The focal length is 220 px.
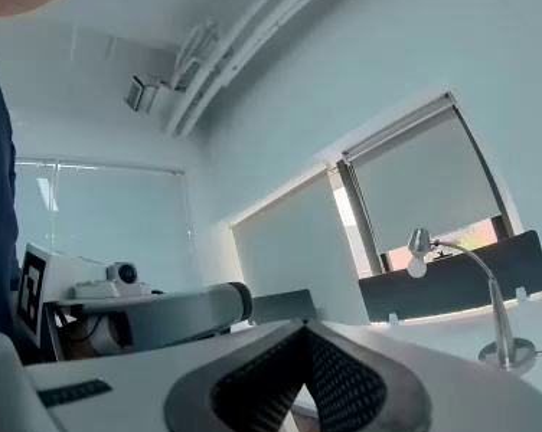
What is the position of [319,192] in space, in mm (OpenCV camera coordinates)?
(331, -167, 1472)

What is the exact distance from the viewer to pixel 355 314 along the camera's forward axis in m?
1.234

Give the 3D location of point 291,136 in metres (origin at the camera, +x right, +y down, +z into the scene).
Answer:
(0.135, -0.560, 1.468)

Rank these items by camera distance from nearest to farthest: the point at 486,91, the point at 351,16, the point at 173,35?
1. the point at 486,91
2. the point at 351,16
3. the point at 173,35

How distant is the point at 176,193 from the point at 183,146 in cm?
57.3

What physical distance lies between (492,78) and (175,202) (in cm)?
253.7

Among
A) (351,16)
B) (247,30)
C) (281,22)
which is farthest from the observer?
(247,30)

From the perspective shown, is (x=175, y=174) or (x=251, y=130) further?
(x=175, y=174)

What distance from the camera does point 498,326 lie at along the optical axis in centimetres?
31.8

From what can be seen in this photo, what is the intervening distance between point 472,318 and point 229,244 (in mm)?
2091

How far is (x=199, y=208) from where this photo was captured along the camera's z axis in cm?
224.3

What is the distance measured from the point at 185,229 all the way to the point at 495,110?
2437 millimetres

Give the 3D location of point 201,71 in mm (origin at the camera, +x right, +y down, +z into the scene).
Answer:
(-617, -1192, 1628)

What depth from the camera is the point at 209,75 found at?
6.094 feet

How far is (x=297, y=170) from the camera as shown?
4.786 feet

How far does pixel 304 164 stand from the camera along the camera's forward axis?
4.629 ft

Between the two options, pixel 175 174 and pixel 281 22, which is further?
pixel 175 174

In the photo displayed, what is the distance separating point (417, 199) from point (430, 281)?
0.485m

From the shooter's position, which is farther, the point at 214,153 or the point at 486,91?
the point at 214,153

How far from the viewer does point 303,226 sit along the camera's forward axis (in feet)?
5.156

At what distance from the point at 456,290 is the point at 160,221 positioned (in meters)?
2.276

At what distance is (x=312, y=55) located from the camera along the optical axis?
134.5 centimetres

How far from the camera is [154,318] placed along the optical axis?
110 millimetres
